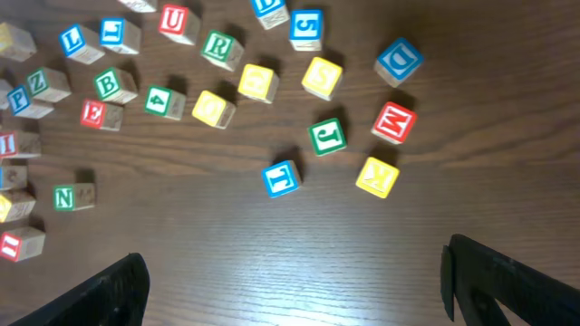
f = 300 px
Q: up or down in the cam view to aim at the yellow block located at (323, 75)
Reply in plain English.
A: In image space, the end effector points at the yellow block located at (323, 75) after moving up.
Q: How far does the yellow block located at (323, 75) sit to either side of the jaws? Roughly is fine. Reply in plain English.
A: The lateral move that lines the hand up with the yellow block located at (323, 75) is 3 cm right.
Q: Tell me how much farther the gripper must advance to line up with the blue-lettered cube located at (281, 176). Roughly is fine. Reply in plain English.
A: The forward distance from the fingertips along the tool axis to the blue-lettered cube located at (281, 176) is 19 cm.
Q: What's the distance from the claw tips to the green-R wooden cube located at (327, 135)? Roughly is fine. Reply in plain English.
A: From the end effector fingertips to the green-R wooden cube located at (327, 135) it is 20 cm.
Q: Looking down the gripper's axis, how far ahead of the tips is the yellow block located at (323, 75)? Roughly is fine. Reply in plain English.
A: In the pointing direction, the distance still to close between the jaws and the yellow block located at (323, 75) is 22 cm.
